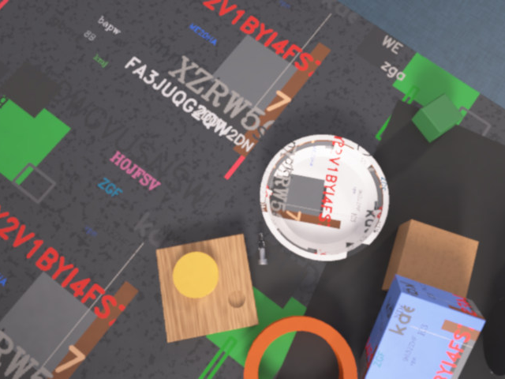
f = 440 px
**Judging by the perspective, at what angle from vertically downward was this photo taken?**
About 14°

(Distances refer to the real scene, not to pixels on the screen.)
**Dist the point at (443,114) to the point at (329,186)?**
About 135 mm

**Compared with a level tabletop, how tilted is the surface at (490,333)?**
About 90°

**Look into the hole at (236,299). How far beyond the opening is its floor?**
About 3 mm

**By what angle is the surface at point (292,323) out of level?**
About 0°

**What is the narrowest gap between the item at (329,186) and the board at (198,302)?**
About 26 mm

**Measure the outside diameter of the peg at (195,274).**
About 42 mm

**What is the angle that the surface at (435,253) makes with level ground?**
About 0°

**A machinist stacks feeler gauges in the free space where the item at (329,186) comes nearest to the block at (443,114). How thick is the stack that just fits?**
About 68 mm

